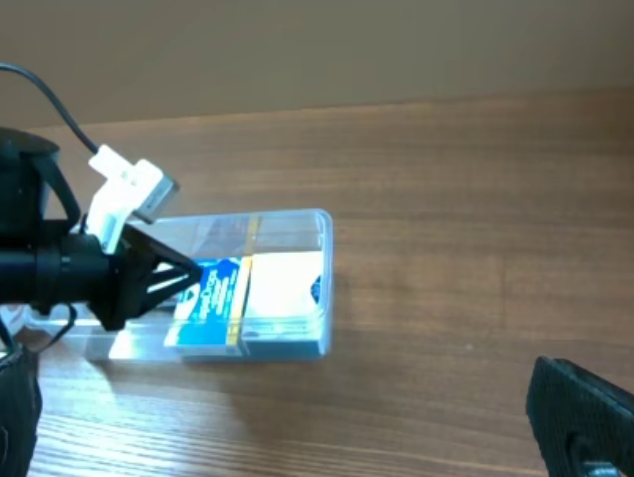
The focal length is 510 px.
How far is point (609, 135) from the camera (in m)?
0.661
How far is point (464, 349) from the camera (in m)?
0.503
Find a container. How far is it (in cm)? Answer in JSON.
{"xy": [272, 245], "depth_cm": 54.9}
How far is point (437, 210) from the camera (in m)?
0.631
